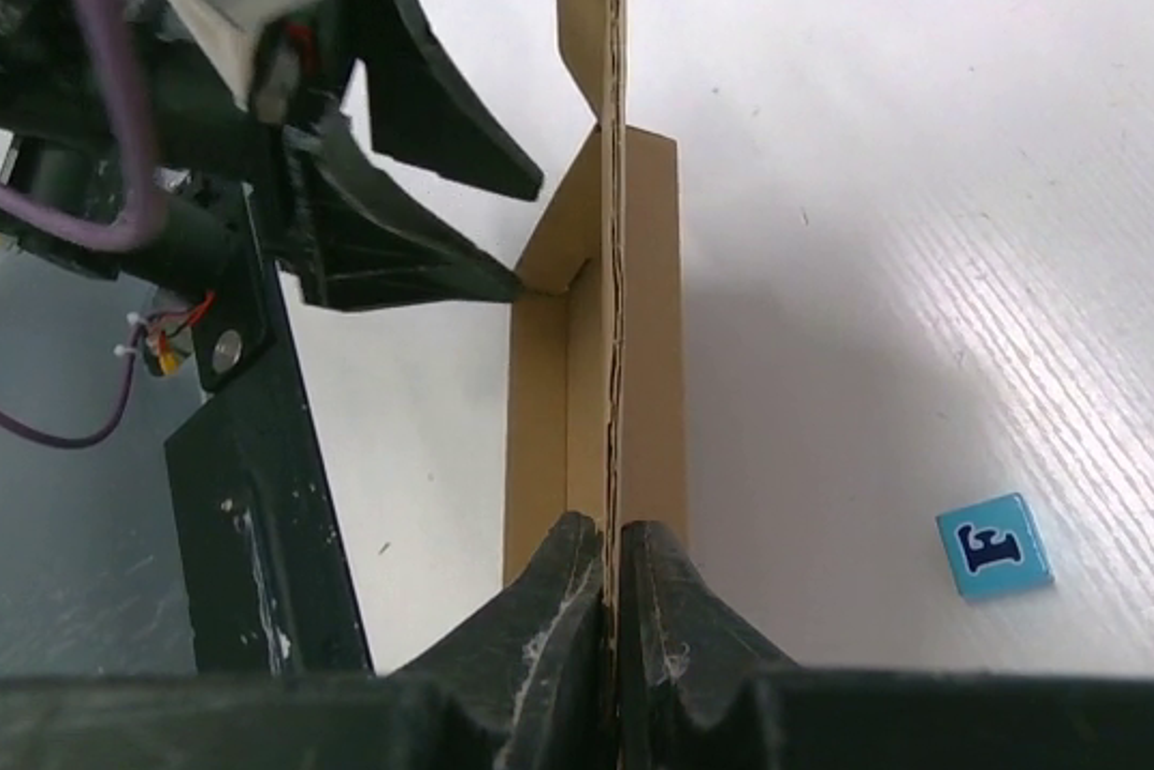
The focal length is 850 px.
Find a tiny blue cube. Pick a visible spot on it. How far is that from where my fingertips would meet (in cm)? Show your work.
Where the fingertips would meet: pixel (614, 533), depth ≈ 14.9 cm
Tiny blue cube: pixel (993, 547), depth ≈ 27.8 cm
Ahead = object depth - fingertip depth = 27.8 - 14.9 = 12.9 cm
Right of the fingertips ≈ 12.4 cm
Down from the fingertips ≈ 2.1 cm
Total distance = √(ahead² + right² + down²) = √(12.9² + 12.4² + 2.1²) = 18.0 cm
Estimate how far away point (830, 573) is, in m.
0.323
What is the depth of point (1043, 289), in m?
0.306
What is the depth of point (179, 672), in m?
0.517
